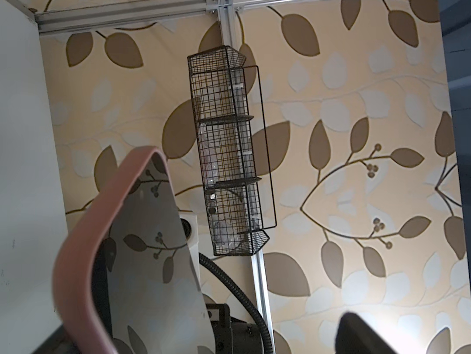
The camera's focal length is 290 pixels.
1. Compute the left/right, up/down and forward/back components of the move to the pink phone case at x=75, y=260, in the hand frame. [millimeters] No need to be exact. Reply in plain English.
33mm to the left, 37mm up and 10mm back in the gripper frame.
